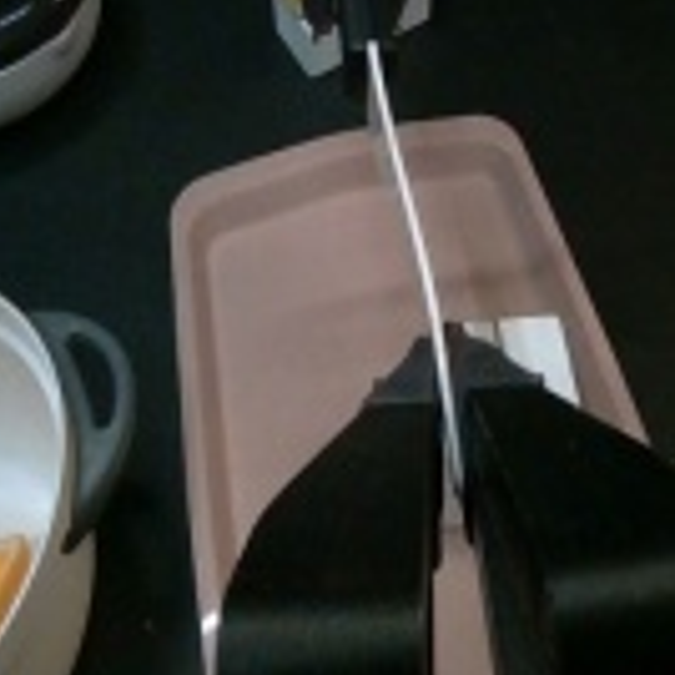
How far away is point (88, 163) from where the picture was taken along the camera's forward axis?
1.165ft

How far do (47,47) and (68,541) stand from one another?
19.0 centimetres

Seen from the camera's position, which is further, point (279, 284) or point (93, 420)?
point (279, 284)

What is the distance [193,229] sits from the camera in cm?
31.8

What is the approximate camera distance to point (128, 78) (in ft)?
1.250

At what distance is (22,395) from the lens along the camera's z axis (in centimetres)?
25.3

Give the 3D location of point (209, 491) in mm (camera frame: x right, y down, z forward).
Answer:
(-40, 36, 263)

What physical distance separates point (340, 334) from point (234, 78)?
0.422 ft

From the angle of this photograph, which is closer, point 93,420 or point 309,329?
point 93,420

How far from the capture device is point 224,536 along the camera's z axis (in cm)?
26.1

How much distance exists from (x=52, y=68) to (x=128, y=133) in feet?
0.122

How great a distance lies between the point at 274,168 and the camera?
0.332m

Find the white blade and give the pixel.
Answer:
[405, 193]

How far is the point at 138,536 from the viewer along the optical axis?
27.3cm

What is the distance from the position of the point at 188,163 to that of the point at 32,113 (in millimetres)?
78

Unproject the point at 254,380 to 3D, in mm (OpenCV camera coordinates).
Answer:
(-29, 11, 296)

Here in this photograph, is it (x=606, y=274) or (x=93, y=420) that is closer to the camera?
(x=93, y=420)

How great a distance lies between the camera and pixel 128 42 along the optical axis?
0.393 metres
